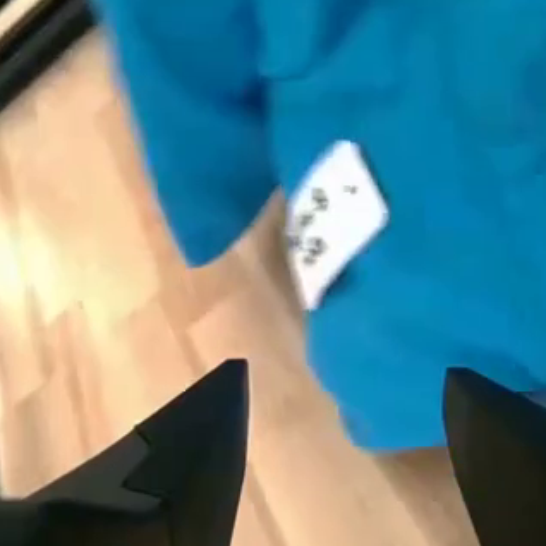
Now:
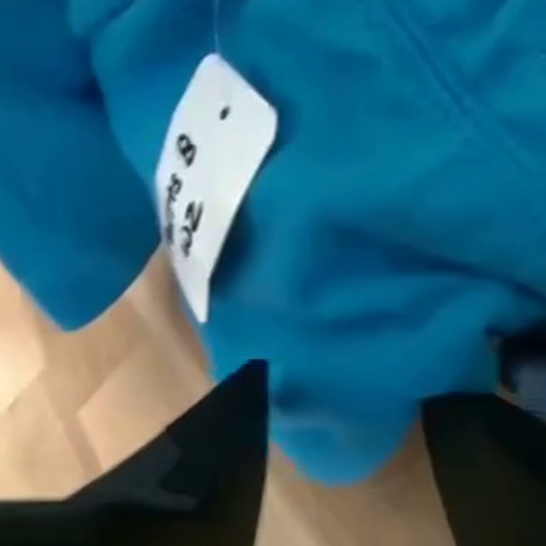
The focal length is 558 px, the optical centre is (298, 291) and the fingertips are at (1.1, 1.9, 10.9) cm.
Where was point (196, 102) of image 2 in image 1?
[333, 170]
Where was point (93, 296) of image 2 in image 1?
[213, 244]
